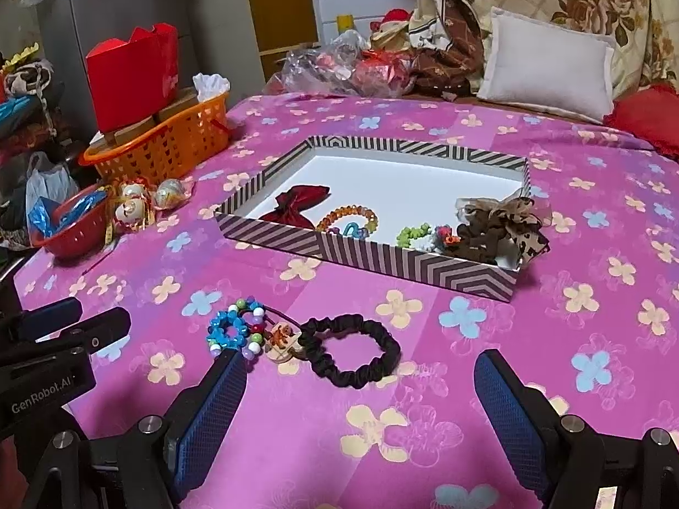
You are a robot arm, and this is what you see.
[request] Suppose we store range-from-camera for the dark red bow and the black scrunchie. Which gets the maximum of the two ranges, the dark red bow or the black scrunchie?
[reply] The dark red bow.
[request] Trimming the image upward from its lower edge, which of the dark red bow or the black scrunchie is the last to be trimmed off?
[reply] The dark red bow.
